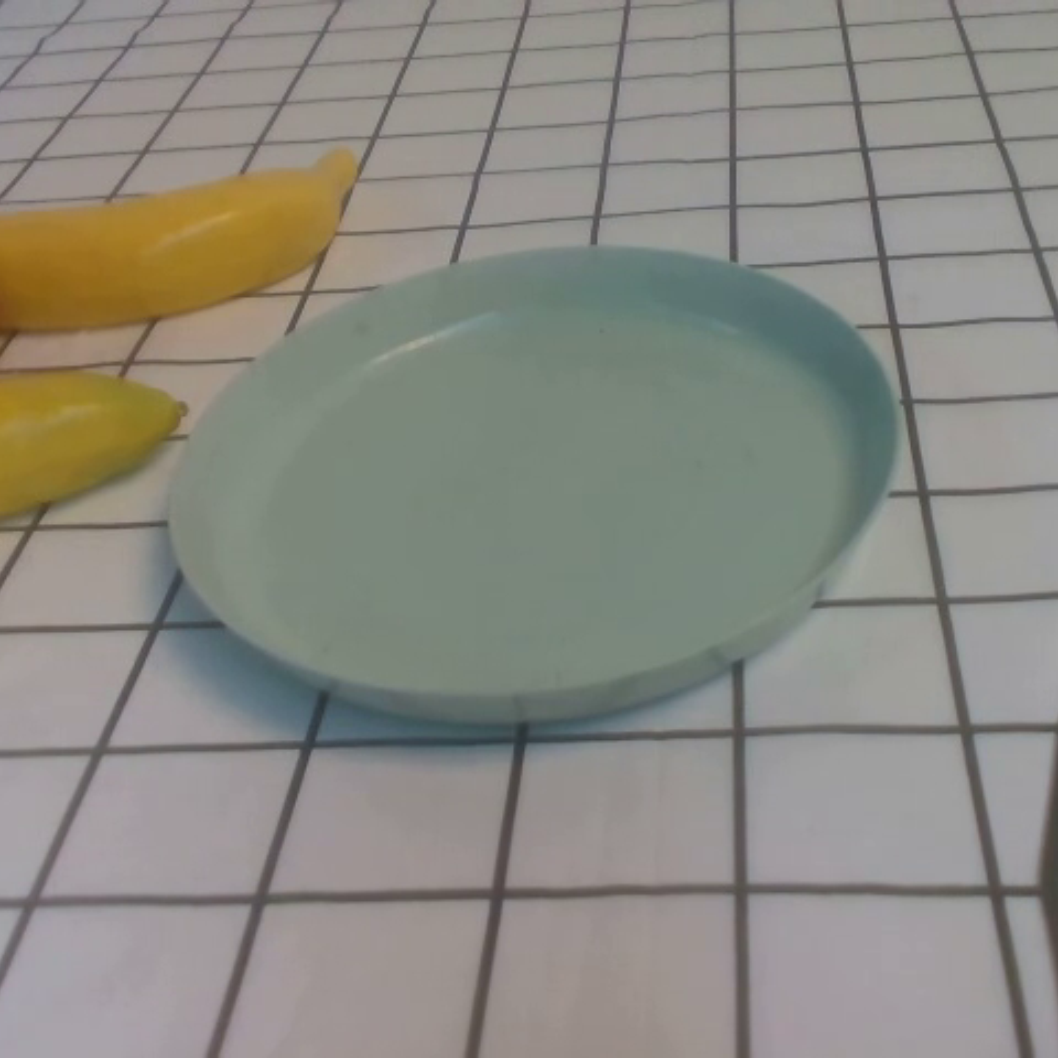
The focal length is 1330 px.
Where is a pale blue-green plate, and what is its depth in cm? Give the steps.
Location: (532, 486)
Edges: (176, 550), (895, 424)
Size in the image = sqrt((895 - 176)^2 + (550 - 424)^2) = 730 px
True size ≈ 18.8 cm
Depth = focal length * true size / size in the image = 1330 * 18.8 / 730 = 34.3 cm
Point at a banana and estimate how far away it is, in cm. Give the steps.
Location: (179, 252)
Edges: (155, 197), (175, 312)
Size in the image = sqrt((175 - 155)^2 + (312 - 197)^2) = 117 px
True size ≈ 3.8 cm
Depth = focal length * true size / size in the image = 1330 * 3.8 / 117 = 43.2 cm
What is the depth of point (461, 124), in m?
0.57
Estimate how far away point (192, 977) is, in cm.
26.4
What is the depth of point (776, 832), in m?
0.28
